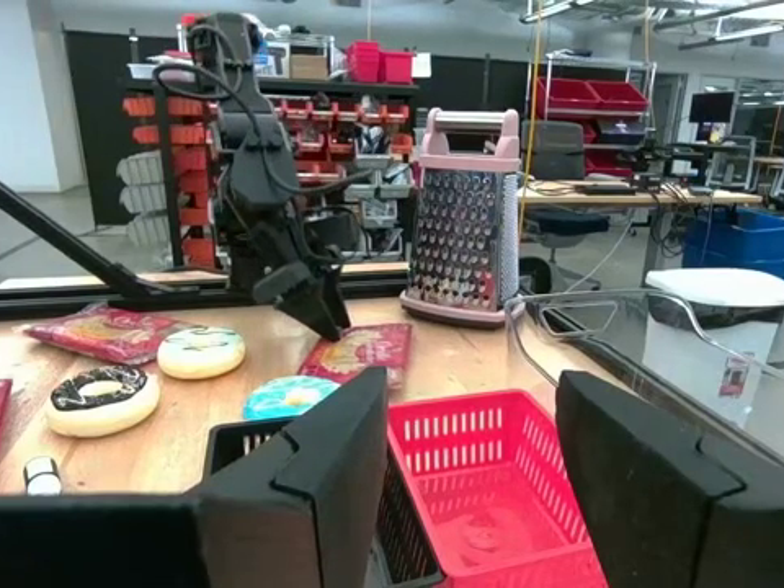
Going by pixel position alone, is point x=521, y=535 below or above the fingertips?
below
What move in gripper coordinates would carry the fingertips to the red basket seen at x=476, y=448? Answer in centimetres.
right 3.2, down 18.3, forward 22.6
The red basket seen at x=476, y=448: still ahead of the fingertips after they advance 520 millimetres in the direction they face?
no
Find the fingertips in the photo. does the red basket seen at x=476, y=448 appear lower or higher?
lower
